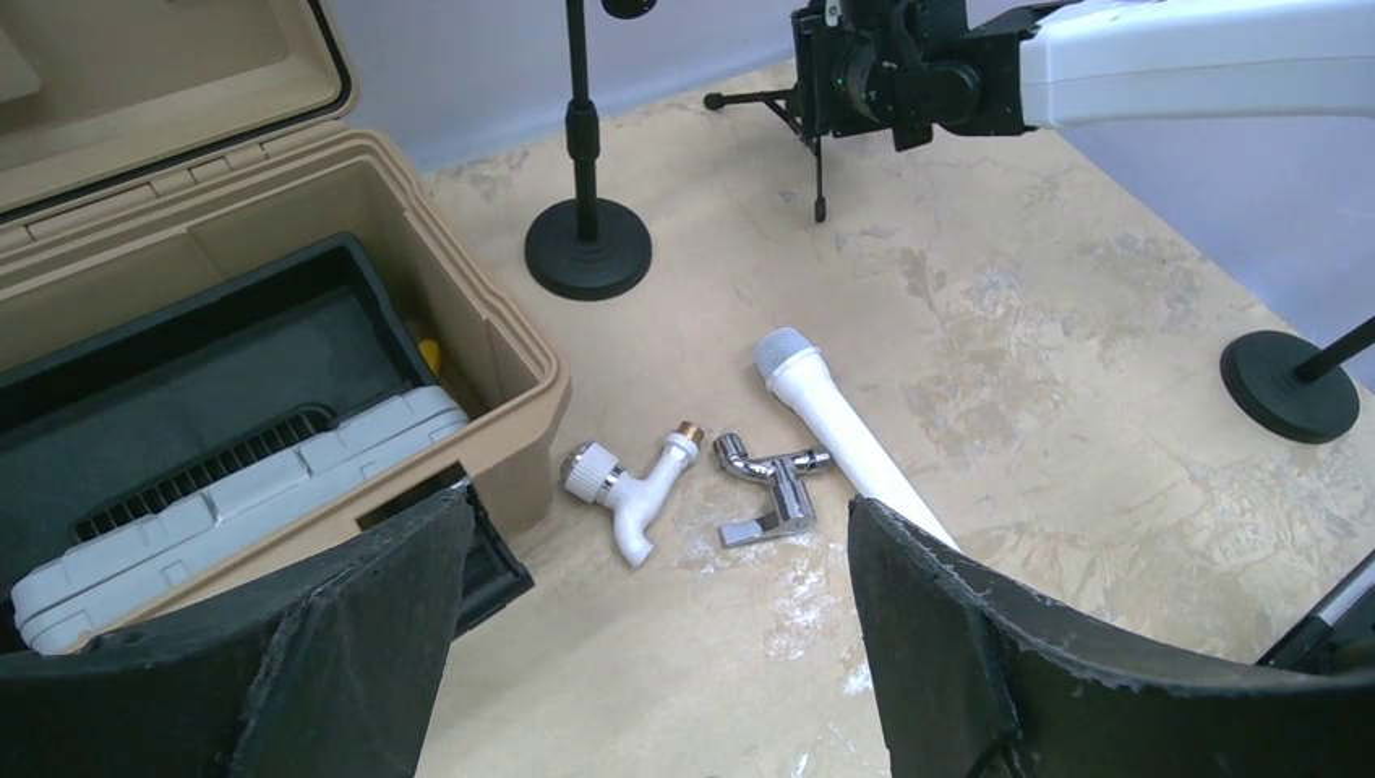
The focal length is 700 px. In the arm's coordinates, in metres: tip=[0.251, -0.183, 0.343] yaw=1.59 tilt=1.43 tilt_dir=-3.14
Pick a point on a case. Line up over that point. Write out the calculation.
Case: pixel (188, 166)
Going straight down, the gripper lands at: (640, 732)
Offset right in the picture ≈ -0.264 m
Offset up in the picture ≈ 0.258 m
Picture right, in the arm's axes = (cos(yaw), sin(yaw)) = (cos(1.59), sin(1.59)) = (-0.019, 1.000)
Picture up, in the arm's axes = (-sin(yaw), cos(yaw)) = (-1.000, -0.019)
Move = offset right * picture right + offset up * picture up = -0.264 * (-0.019, 1.000) + 0.258 * (-1.000, -0.019) = (-0.253, -0.269) m
Goal = tip + move = (0.251, -0.183) + (-0.253, -0.269) = (-0.002, -0.452) m
Length of the move = sqrt((-0.253)^2 + (-0.269)^2) = 0.369 m
Lined up before the move (within 0.02 m)? 0.369 >= 0.02, so no
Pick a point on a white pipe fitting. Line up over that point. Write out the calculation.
White pipe fitting: pixel (594, 477)
Going straight down, the gripper lands at: (640, 732)
Offset right in the picture ≈ -0.037 m
Offset up in the picture ≈ 0.153 m
Picture right, in the arm's axes = (cos(yaw), sin(yaw)) = (cos(1.59), sin(1.59)) = (-0.019, 1.000)
Picture up, in the arm's axes = (-sin(yaw), cos(yaw)) = (-1.000, -0.019)
Move = offset right * picture right + offset up * picture up = -0.037 * (-0.019, 1.000) + 0.153 * (-1.000, -0.019) = (-0.152, -0.040) m
Goal = tip + move = (0.251, -0.183) + (-0.152, -0.040) = (0.099, -0.223) m
Length of the move = sqrt((-0.152)^2 + (-0.040)^2) = 0.157 m
Lined up before the move (within 0.02 m)? 0.157 >= 0.02, so no
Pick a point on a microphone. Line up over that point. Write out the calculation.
Microphone: pixel (790, 363)
Going straight down, the gripper lands at: (640, 732)
Offset right in the picture ≈ 0.101 m
Offset up in the picture ≈ 0.243 m
Picture right, in the arm's axes = (cos(yaw), sin(yaw)) = (cos(1.59), sin(1.59)) = (-0.019, 1.000)
Picture up, in the arm's axes = (-sin(yaw), cos(yaw)) = (-1.000, -0.019)
Move = offset right * picture right + offset up * picture up = 0.101 * (-0.019, 1.000) + 0.243 * (-1.000, -0.019) = (-0.245, 0.096) m
Goal = tip + move = (0.251, -0.183) + (-0.245, 0.096) = (0.006, -0.087) m
Length of the move = sqrt((-0.245)^2 + 0.096^2) = 0.263 m
Lined up before the move (within 0.02 m)? 0.263 >= 0.02, so no
